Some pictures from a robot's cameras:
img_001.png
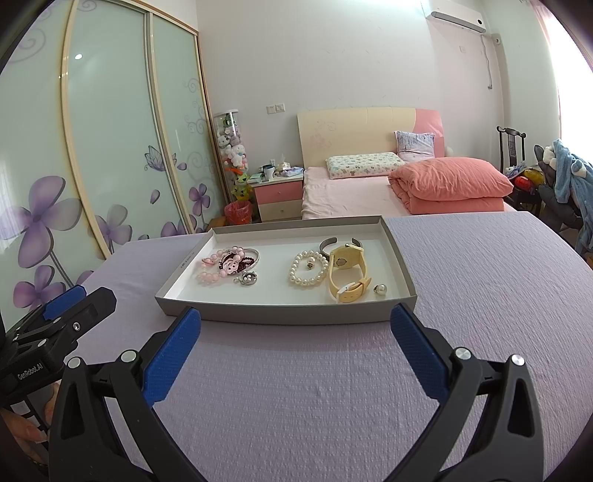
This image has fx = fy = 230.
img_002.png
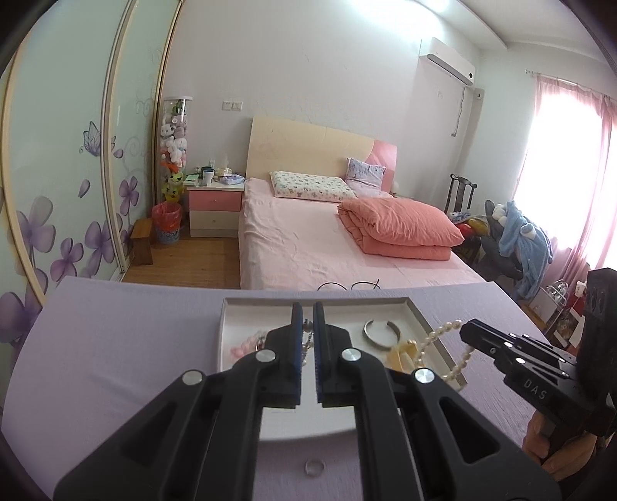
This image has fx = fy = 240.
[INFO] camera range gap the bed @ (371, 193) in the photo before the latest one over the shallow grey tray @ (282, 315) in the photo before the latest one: 1180mm
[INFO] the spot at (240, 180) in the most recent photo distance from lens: 1833mm
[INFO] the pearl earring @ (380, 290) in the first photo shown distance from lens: 258mm
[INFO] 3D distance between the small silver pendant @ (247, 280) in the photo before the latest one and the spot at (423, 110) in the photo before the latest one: 2383mm
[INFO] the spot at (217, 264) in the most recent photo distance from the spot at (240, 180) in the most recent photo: 724mm
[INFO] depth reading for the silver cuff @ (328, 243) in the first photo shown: 377mm
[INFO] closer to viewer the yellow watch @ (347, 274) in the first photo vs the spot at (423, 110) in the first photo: The yellow watch @ (347, 274) in the first photo
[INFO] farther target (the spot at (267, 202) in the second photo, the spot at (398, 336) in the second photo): The spot at (267, 202) in the second photo
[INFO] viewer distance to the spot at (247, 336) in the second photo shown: 310mm
